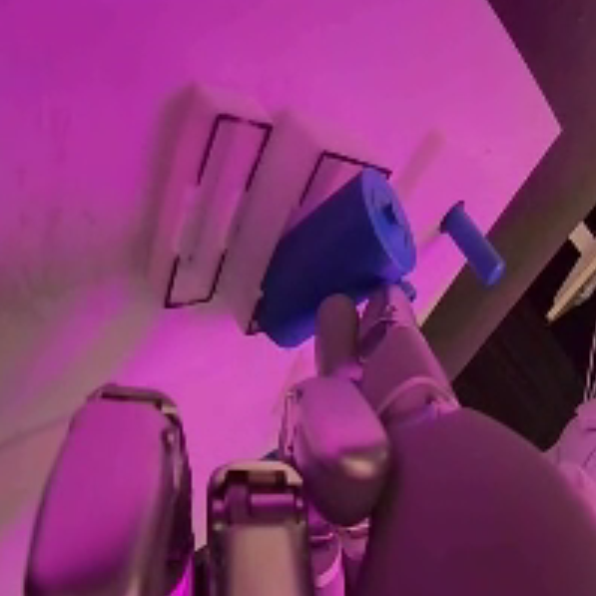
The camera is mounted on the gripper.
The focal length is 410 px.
How far back from the lens is the spot at [450, 103]?
174 millimetres.
In this photo, does the spot at [480, 190] lie less than 100 millimetres from the point the shot was taken from?
No.
For this image, determine the depth of the spot at [591, 265].
1291 millimetres.
How far back from the lens is the spot at [211, 22]?
98 millimetres.
